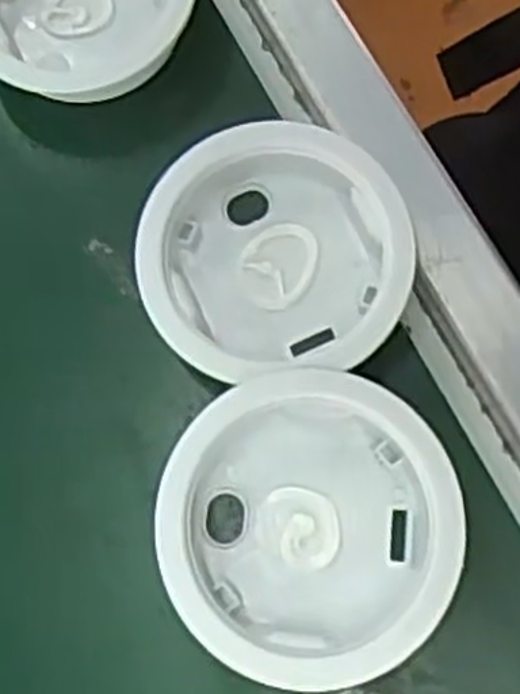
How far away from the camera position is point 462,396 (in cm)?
28.0

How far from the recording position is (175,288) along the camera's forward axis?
26.9cm

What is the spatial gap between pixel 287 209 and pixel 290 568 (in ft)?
0.32

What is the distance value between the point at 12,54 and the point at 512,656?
0.21m

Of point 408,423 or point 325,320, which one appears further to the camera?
point 325,320

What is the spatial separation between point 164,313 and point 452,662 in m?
0.11

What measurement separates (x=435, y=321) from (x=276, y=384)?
54mm

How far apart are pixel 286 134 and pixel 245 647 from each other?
0.13 meters

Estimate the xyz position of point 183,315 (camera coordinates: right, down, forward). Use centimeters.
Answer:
(-2.0, -0.9, 26.6)

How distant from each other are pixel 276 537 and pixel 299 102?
0.420 feet

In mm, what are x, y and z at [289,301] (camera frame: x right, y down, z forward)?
(8, -13, 282)

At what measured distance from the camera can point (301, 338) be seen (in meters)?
0.28

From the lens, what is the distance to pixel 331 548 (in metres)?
0.27

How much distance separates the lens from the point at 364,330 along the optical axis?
0.26 metres

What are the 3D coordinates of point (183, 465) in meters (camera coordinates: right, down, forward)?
(-0.019, 0.029, 0.255)

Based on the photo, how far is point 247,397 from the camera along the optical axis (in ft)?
0.84

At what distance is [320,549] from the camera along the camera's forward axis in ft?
0.87

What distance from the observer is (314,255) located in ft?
0.94

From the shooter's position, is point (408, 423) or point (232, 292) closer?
point (408, 423)

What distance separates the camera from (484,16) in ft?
3.87
